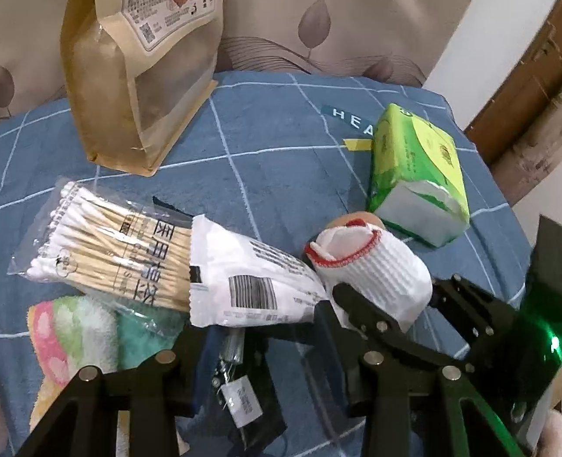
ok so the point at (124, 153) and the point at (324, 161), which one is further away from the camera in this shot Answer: The point at (324, 161) is further away.
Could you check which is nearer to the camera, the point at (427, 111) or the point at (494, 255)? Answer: the point at (494, 255)
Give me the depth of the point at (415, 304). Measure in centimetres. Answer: About 15.3 cm.
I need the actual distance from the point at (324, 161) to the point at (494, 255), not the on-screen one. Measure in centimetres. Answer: It's about 25.5 cm.
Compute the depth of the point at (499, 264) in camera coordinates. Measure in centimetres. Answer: Around 26.0 cm.
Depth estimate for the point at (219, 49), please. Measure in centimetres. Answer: Maybe 28.3 cm.
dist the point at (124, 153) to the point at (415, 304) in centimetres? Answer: approx 24.3 cm
